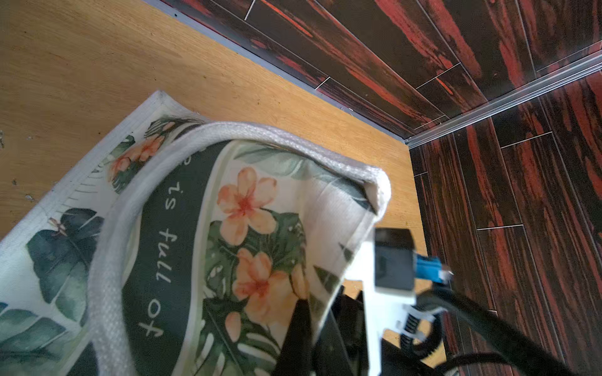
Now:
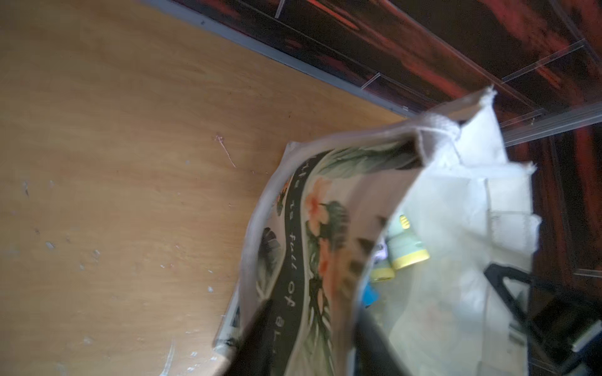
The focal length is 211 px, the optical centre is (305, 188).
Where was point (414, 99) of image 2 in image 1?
[357, 100]
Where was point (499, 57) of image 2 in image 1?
[412, 70]
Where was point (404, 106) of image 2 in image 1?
[350, 107]
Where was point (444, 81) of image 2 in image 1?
[377, 87]
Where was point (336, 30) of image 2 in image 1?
[294, 36]
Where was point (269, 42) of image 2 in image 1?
[237, 40]
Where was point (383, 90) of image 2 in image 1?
[333, 91]
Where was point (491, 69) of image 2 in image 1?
[407, 80]
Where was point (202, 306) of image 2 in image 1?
hidden
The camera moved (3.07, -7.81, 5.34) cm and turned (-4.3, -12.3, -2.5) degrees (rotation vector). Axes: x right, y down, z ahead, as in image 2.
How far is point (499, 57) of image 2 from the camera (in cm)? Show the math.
In image 1: (412, 70)
Lens distortion: small, but non-square pixels can throw off triangulation
Depth by eye ~ 38.9 cm
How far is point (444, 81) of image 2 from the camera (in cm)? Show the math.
In image 1: (377, 87)
Lens distortion: small, but non-square pixels can throw off triangulation
Depth by eye ~ 45.5 cm
